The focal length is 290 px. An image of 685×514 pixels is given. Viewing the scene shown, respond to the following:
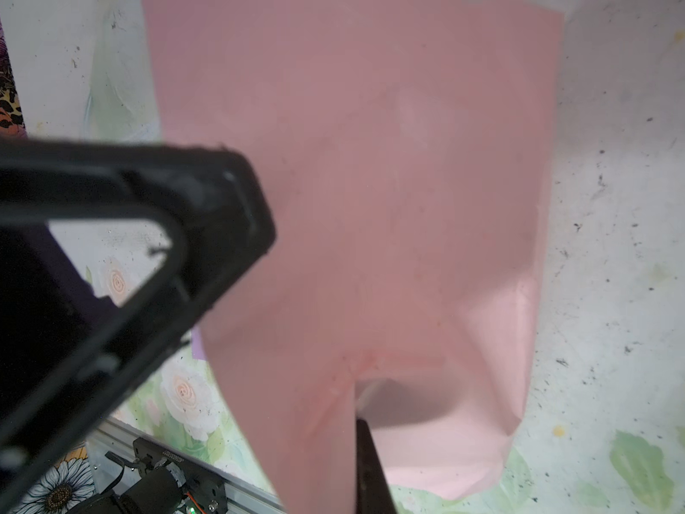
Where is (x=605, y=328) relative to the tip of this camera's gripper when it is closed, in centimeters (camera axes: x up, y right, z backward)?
(1.3, 16.4, -8.2)

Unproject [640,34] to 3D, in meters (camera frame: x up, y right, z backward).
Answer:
(0.109, 0.156, -0.152)

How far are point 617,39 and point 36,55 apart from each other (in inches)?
25.44

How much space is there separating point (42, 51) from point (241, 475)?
0.595 m

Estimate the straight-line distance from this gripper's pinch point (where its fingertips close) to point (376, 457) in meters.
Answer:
0.023

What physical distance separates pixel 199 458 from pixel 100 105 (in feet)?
1.492

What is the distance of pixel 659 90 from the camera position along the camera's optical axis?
0.151m

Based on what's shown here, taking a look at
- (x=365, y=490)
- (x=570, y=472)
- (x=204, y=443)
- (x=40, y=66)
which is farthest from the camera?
(x=40, y=66)

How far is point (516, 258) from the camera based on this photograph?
19.0cm

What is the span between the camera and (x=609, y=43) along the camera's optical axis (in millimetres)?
158

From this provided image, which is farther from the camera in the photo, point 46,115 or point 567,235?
point 46,115

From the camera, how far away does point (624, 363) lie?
0.171 m

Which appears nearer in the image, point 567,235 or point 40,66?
point 567,235

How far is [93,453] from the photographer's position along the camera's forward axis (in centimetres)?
57.1

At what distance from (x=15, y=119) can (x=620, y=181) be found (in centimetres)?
80.4

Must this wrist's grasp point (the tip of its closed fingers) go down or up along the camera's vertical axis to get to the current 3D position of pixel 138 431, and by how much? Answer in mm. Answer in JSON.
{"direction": "down", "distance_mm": 216}

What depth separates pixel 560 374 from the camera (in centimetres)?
18.7

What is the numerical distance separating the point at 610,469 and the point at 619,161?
0.188m

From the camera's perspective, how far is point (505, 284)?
19.5 cm

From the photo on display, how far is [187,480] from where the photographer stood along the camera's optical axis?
0.406m

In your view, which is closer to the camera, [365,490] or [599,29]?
[365,490]

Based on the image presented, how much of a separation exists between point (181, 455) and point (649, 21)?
62.4cm

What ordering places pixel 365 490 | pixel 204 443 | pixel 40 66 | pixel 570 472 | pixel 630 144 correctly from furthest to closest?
pixel 40 66 > pixel 204 443 > pixel 570 472 > pixel 630 144 > pixel 365 490

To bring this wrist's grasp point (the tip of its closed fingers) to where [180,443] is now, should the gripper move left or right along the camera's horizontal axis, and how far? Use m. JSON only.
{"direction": "left", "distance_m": 0.240}

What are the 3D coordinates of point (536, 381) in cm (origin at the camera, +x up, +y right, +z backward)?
(-8.3, 13.7, -19.5)

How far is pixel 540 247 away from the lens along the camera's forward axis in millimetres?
184

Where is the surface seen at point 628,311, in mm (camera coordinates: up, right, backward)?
(-31, 174, -167)
